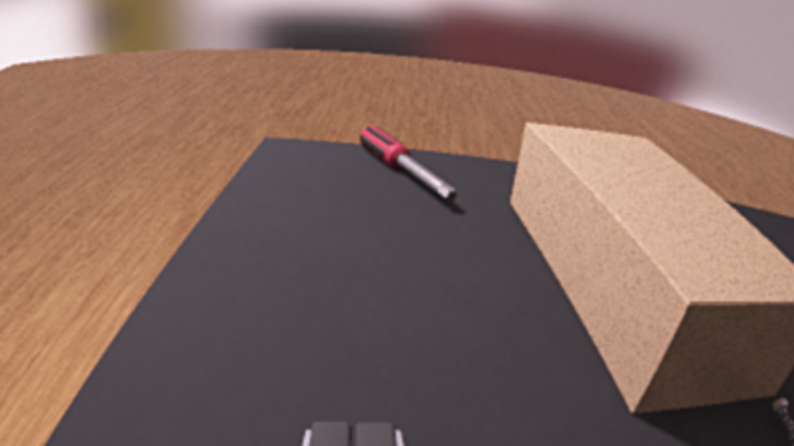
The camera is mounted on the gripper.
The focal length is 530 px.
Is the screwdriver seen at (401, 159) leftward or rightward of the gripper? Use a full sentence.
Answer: With the gripper as reference, the screwdriver seen at (401, 159) sits to the right.
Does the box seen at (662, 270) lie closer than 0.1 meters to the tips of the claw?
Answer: No
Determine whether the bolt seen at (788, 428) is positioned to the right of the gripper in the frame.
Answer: Yes
